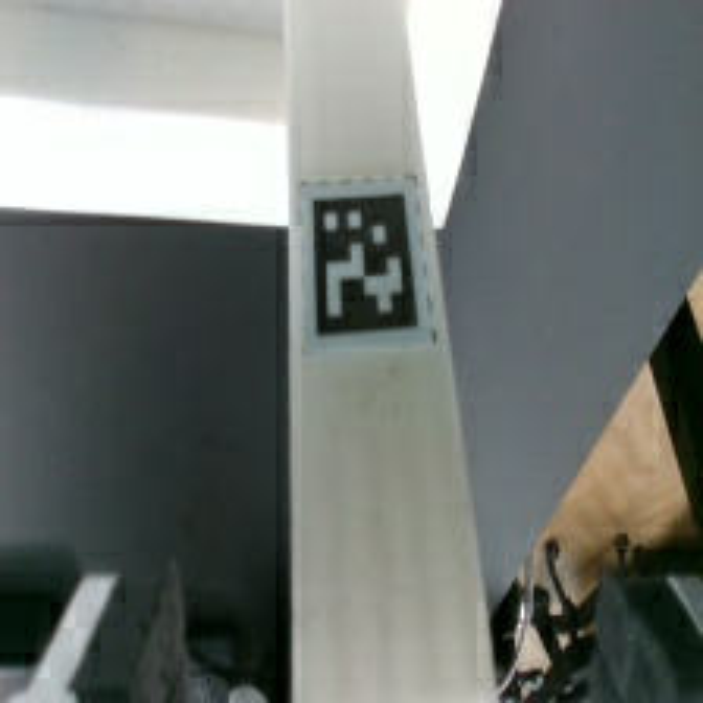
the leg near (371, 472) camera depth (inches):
3.4
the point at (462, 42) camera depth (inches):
6.0
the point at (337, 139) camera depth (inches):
4.4
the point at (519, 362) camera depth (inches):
11.5
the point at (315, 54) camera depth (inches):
4.7
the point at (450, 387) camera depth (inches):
3.6
